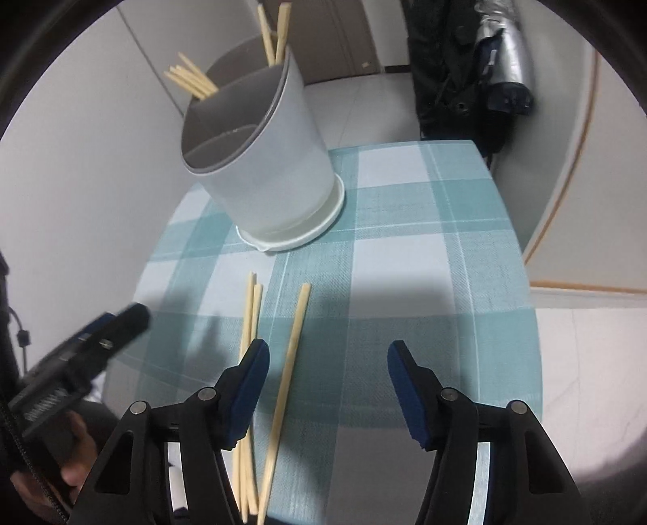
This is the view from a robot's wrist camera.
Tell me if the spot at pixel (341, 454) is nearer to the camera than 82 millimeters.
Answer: No.
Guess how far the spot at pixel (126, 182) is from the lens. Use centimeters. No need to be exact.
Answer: 73 centimeters.
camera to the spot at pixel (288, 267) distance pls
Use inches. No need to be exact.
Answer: 8 inches.
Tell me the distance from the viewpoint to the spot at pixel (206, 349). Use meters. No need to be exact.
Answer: 0.19 meters.
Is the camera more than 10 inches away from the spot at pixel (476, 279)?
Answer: No.
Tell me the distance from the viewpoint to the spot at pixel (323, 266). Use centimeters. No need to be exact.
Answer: 20 centimeters.
